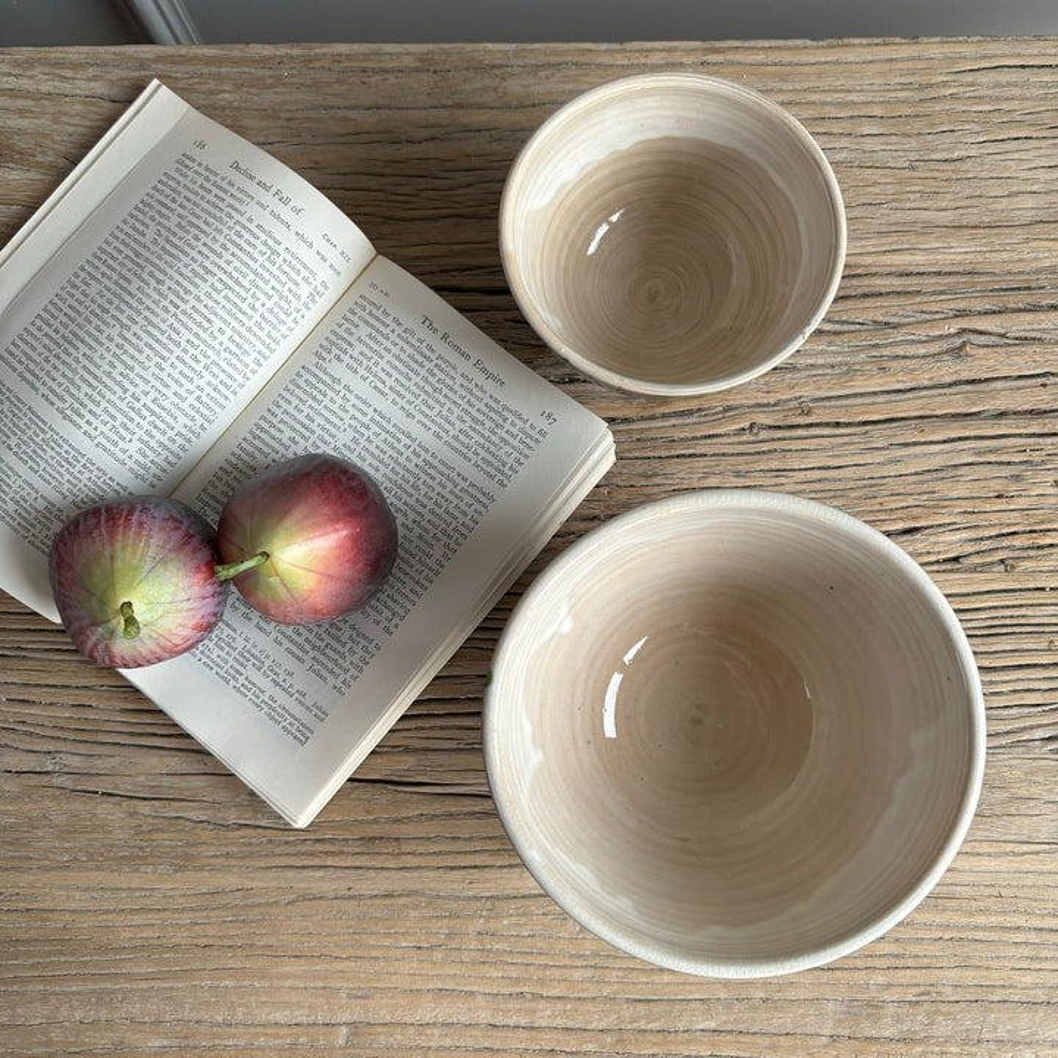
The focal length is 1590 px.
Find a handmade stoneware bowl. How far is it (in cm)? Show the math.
Location: (735, 732)
Endpoints: (488, 688), (977, 781)
Apparent size = √((977 − 488)² + (781 − 688)²) = 498 px
Physical size ≈ 17.2 cm
Depth = focal length × physical size / apparent size = 1590 × 17.2 / 498 = 54.9 cm
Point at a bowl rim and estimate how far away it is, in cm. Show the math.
Location: (575, 898)
Endpoints: (659, 501), (808, 969)
Apparent size = √((808 − 659)² + (969 − 501)²) = 491 px
Physical size ≈ 15.7 cm
Depth = focal length × physical size / apparent size = 1590 × 15.7 / 491 = 50.8 cm
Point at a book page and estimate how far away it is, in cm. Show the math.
Location: (440, 495)
Endpoints: (250, 782), (484, 337)
Apparent size = √((484 − 250)² + (782 − 337)²) = 503 px
Physical size ≈ 18.8 cm
Depth = focal length × physical size / apparent size = 1590 × 18.8 / 503 = 59.4 cm
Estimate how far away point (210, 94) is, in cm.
62.2
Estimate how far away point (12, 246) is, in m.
0.610
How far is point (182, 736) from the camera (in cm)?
59.7
